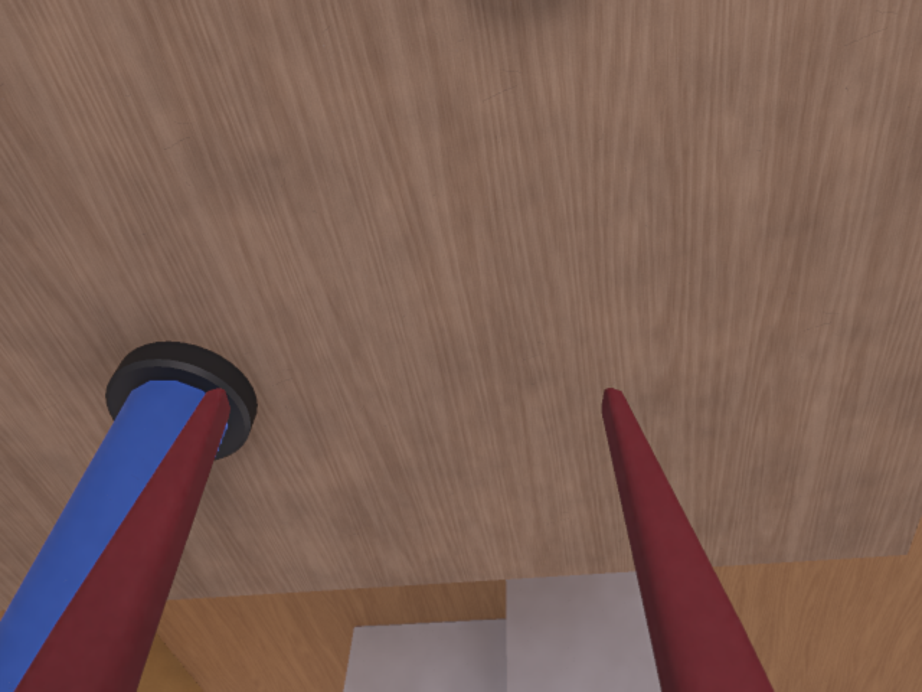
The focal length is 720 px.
Follow the gripper's pointing line: does it get within 40 millimetres of the surface at (x=334, y=208)? (yes/no) -> No.
By how much should the gripper move forward to bring its tips level with the surface at (x=3, y=77), in millimeters? Reply in plain English. -> About 223 millimetres.
Along the approach axis only, how far from the fingertips to the surface at (x=58, y=166), in millimeters? Reply in plain English. -> Close to 221 millimetres.
Left or right: where is the surface at (x=58, y=166) relative to the jaws? Reply in plain English. -> Easy: left.
Going 100 millimetres along the direction the fingers point: short of the surface at (x=334, y=208) still? (yes/no) -> Yes.
